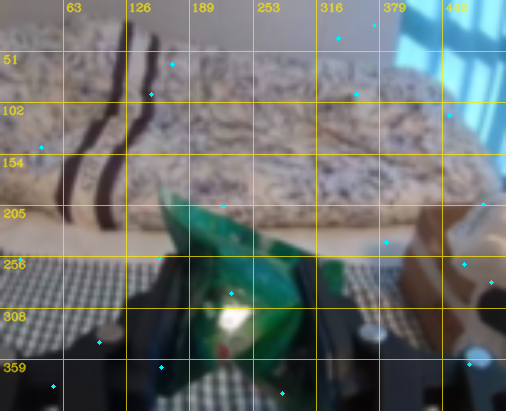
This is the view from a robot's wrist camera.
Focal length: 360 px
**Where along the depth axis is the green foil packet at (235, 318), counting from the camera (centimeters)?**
9

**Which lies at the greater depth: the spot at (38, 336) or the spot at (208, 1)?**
spot at (208, 1)

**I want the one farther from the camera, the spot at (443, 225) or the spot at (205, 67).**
spot at (205, 67)

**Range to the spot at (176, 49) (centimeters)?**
102

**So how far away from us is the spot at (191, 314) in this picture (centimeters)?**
10

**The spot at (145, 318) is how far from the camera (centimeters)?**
8

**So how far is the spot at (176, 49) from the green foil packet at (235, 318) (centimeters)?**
108

